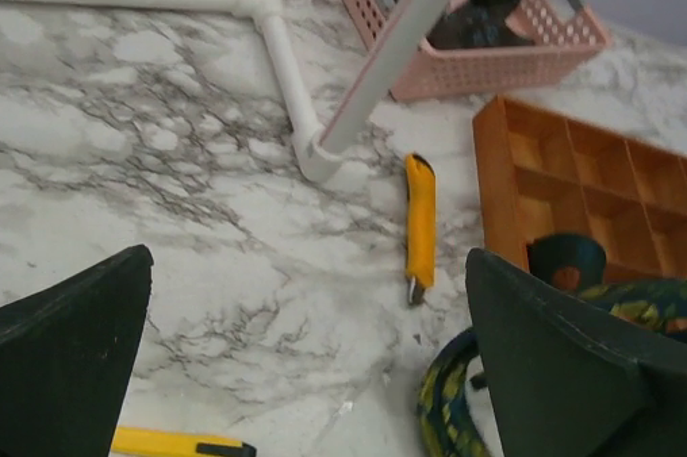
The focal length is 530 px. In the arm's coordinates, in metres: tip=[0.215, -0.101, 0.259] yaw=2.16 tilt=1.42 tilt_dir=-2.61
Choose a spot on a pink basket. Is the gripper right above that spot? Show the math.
Pink basket: at (472, 68)
Going straight down, the gripper lands at: (185, 402)
Error right in the image: about 0.237 m
Error up in the image: about 0.330 m
Image right, in the arm's axes = (cos(yaw), sin(yaw)) = (cos(2.16), sin(2.16)) = (-0.556, 0.831)
Image up, in the arm's axes = (-sin(yaw), cos(yaw)) = (-0.831, -0.556)
Move = error right * image right + error up * image up = 0.237 * (-0.556, 0.831) + 0.330 * (-0.831, -0.556) = (-0.406, 0.013) m
Target = tip + move = (0.215, -0.101) + (-0.406, 0.013) = (-0.191, -0.088) m
Length of the move = sqrt((-0.406)^2 + 0.013^2) = 0.406 m
Lined up (within 0.02 m)? 0.406 >= 0.02, so no
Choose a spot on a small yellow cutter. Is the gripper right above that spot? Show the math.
Small yellow cutter: at (418, 172)
Going straight down, the gripper lands at: (185, 402)
Error right in the image: about 0.181 m
Error up in the image: about 0.210 m
Image right, in the arm's axes = (cos(yaw), sin(yaw)) = (cos(2.16), sin(2.16)) = (-0.556, 0.831)
Image up, in the arm's axes = (-sin(yaw), cos(yaw)) = (-0.831, -0.556)
Move = error right * image right + error up * image up = 0.181 * (-0.556, 0.831) + 0.210 * (-0.831, -0.556) = (-0.275, 0.034) m
Target = tip + move = (0.215, -0.101) + (-0.275, 0.034) = (-0.060, -0.067) m
Length of the move = sqrt((-0.275)^2 + 0.034^2) = 0.277 m
Lined up (within 0.02 m)? 0.277 >= 0.02, so no
